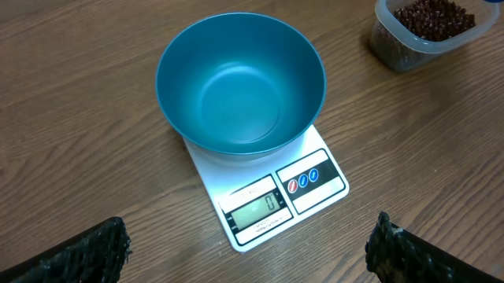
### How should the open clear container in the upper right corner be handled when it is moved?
Keep it upright to avoid spilling.

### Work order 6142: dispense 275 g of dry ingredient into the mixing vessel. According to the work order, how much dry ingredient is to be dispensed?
275 g

### Do you know how far the fingertips are from the empty round blue bowl at column 239, row 93? Answer in inches. Answer in a sentence.
It's 9.4 inches.

### The flat white square scale at column 316, row 177, relative to the gripper: left side or right side? Tell me briefly.
Right, as far as I can tell.

### Depth of the flat white square scale at column 316, row 177 from the viewer? Answer in inches. Tell me briefly.
11.8 inches or so.

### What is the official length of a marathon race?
A marathon is officially 42.195 kilometres long.

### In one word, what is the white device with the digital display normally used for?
Weighing

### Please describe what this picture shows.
A blue bowl rests on a white digital scale on a wooden surface, with a clear container of small dark brown pieces in the upper right and dark gripper tips at the lower edges.

